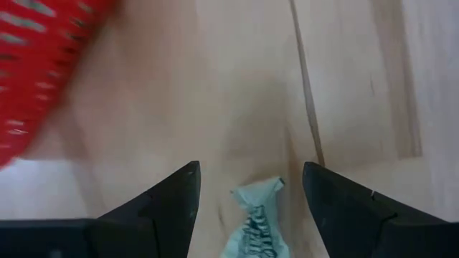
I want to know the distance between the gripper fingertips and the pale green-and-white wrapper located at (255, 242). Reply in plain English. Answer: The distance from the fingertips to the pale green-and-white wrapper located at (255, 242) is 3.4 cm.
How far must I translate sideways so my jaws align with the red basket located at (46, 26)? Reply in plain English. Answer: Compared with the fingertips, the red basket located at (46, 26) sits off to the side by 8.0 cm to the left.
in gripper frame, up/down to the red basket located at (46, 26)? Reply in plain English. Answer: In the gripper frame, the red basket located at (46, 26)'s up/down displacement from the approach line is 6.3 cm up.
